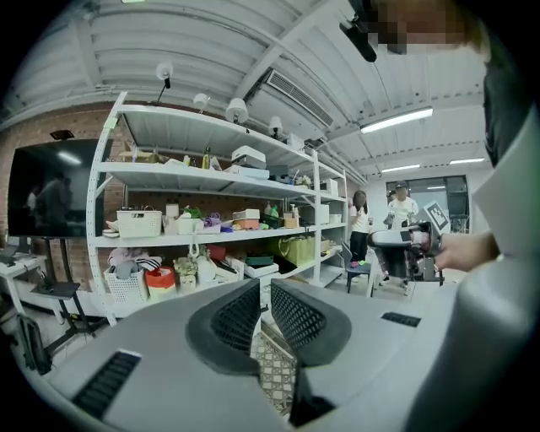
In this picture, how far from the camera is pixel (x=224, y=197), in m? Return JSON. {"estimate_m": 1.45}
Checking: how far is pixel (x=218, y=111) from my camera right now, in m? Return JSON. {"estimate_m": 1.35}
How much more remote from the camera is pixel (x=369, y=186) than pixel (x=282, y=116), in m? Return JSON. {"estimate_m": 2.91}
